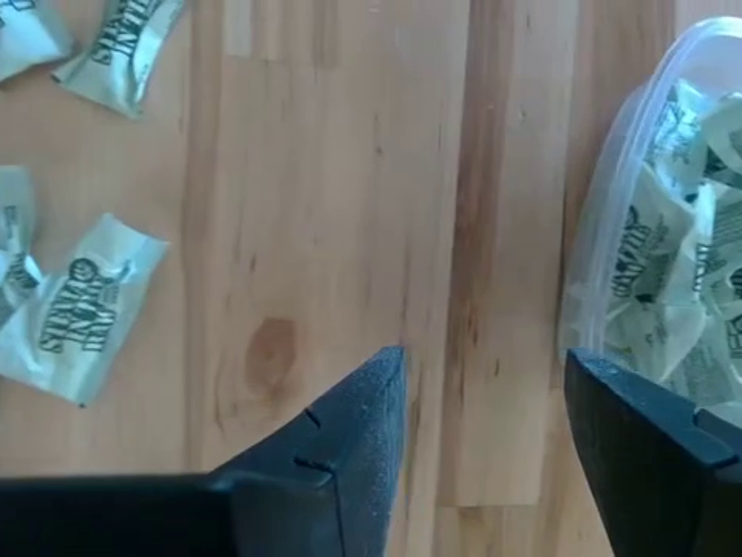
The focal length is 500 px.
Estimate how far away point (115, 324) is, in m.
0.17
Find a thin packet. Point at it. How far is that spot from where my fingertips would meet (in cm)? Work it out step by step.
Where the fingertips would meet: at (491, 365), depth ≈ 10.9 cm
Thin packet: at (59, 339), depth ≈ 16.3 cm
Ahead = object depth - fingertip depth = 16.3 - 10.9 = 5.4 cm
Right of the fingertips ≈ -13.6 cm
Down from the fingertips ≈ 0.1 cm
Distance = √(ahead² + right² + down²) = √(5.4² + (-13.6)² + 0.1²) = 14.6 cm
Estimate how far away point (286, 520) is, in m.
0.05
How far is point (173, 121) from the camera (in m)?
0.17
